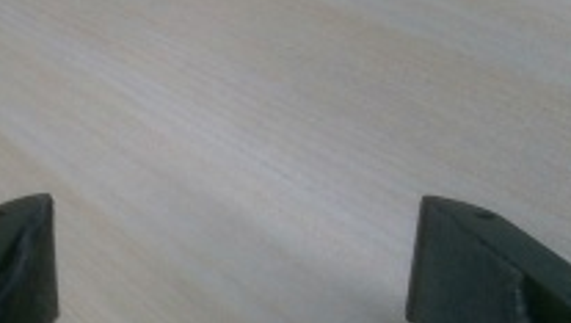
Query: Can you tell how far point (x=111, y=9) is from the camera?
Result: I'd say 18.9 cm.
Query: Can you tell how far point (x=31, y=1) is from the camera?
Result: I'd say 19.8 cm.
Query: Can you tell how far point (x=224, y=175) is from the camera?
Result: I'd say 15.4 cm.
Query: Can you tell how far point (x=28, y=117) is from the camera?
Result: I'd say 17.4 cm.
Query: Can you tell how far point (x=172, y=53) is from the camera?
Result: I'd say 17.6 cm.
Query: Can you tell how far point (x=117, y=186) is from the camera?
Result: I'd say 15.7 cm.
